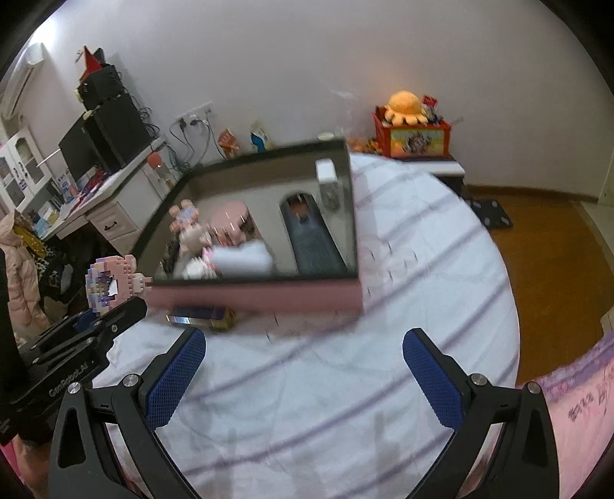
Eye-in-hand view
How far do you reckon the round bed seen at 383,345 is from the orange plush seen at 405,107 (mm)? approximately 978 mm
Which is the more faraway one, the orange plush seen at 405,107 or the round bed seen at 383,345? the orange plush
Estimate the camera's range to point 288,270. In mm, please. approximately 242 mm
What's the camera depth reading for point 327,266 (mm)? approximately 222 mm
Point 117,238 — depth (mm)? approximately 946 mm
